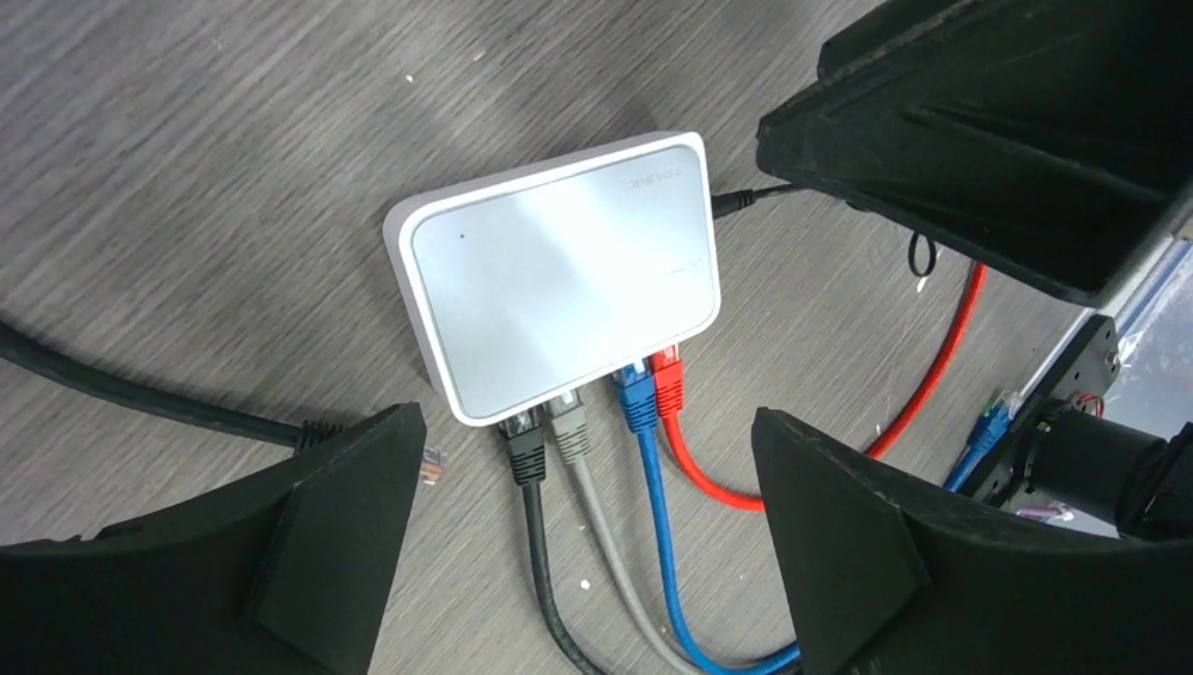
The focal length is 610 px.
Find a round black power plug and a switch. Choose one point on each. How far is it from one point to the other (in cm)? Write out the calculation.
Round black power plug: pixel (739, 200), depth: about 22.3 cm
Switch: pixel (556, 274), depth: about 18.4 cm
Gap across the image: about 7.2 cm
Depth gap = 22.3 - 18.4 = 3.9 cm
Straight-line distance = sqrt(gap across the image^2 + depth gap^2) = sqrt(7.2^2 + 3.9^2) = 8.2 cm
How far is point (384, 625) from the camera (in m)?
0.216
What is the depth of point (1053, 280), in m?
0.123
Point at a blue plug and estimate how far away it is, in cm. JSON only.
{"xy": [636, 397], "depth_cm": 22.3}
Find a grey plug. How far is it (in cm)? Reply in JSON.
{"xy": [570, 429], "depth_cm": 21.5}
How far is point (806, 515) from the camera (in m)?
0.109
